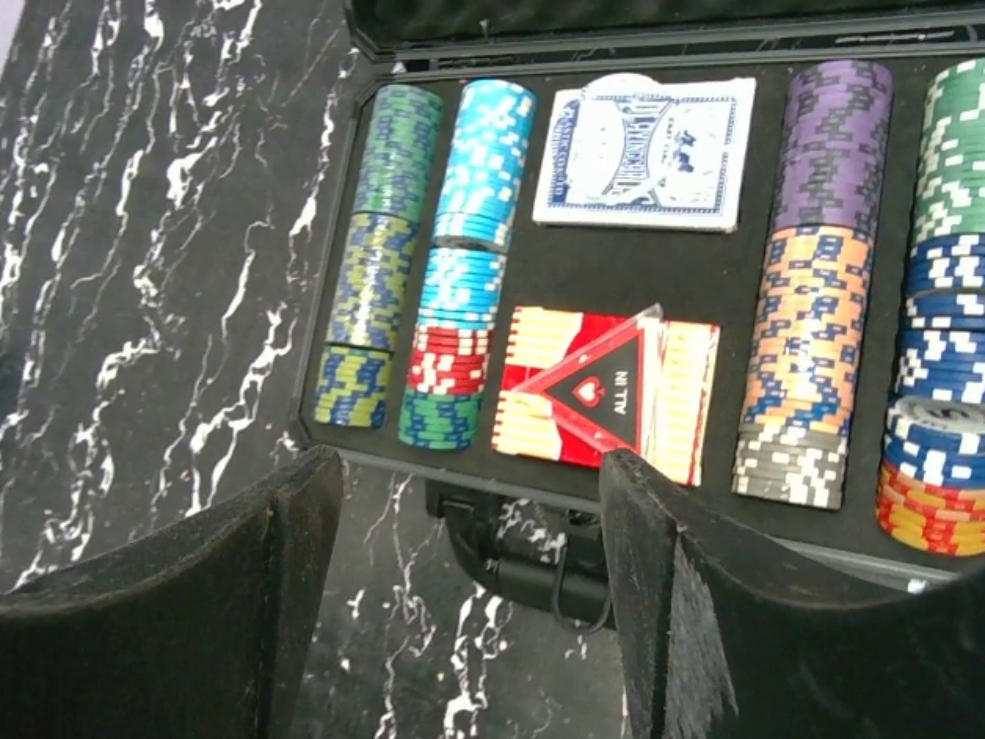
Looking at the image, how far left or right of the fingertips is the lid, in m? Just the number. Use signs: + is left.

0.051

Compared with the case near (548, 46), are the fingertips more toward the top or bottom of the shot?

bottom

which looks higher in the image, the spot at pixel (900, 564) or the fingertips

the fingertips

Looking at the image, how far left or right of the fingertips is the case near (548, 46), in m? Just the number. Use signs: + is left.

-0.034

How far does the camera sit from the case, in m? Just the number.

0.329

